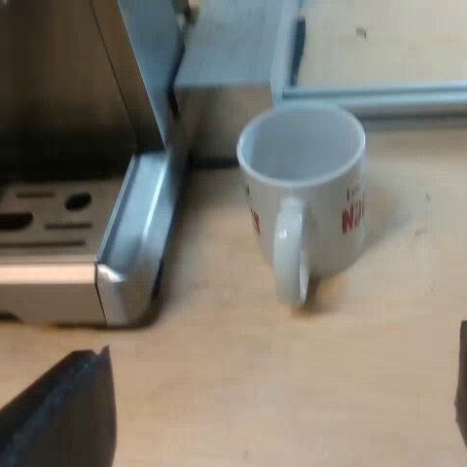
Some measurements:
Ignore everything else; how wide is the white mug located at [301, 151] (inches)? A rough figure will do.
3 in

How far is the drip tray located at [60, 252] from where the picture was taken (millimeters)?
388 mm

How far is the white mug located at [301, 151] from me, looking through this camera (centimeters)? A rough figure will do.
42 cm

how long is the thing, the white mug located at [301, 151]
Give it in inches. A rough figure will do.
5 in

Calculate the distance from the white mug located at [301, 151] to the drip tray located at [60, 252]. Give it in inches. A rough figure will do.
7 in

